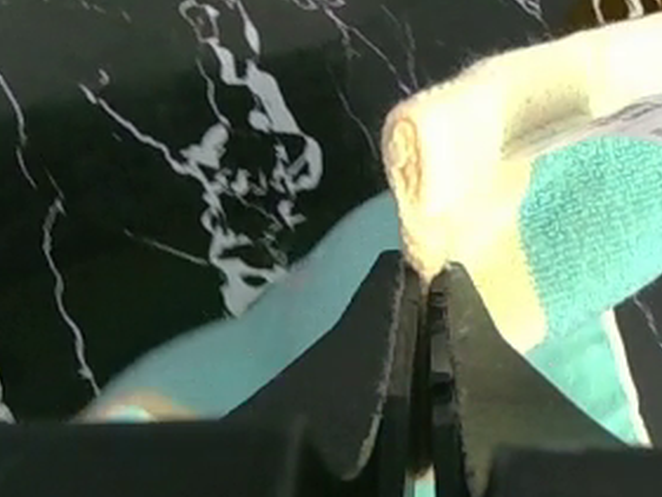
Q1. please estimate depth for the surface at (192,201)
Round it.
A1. approx. 0.33 m

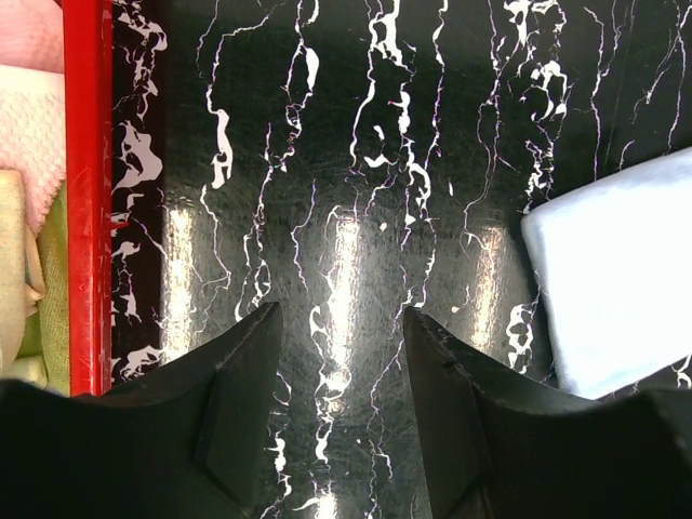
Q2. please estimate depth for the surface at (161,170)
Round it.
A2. approx. 0.28 m

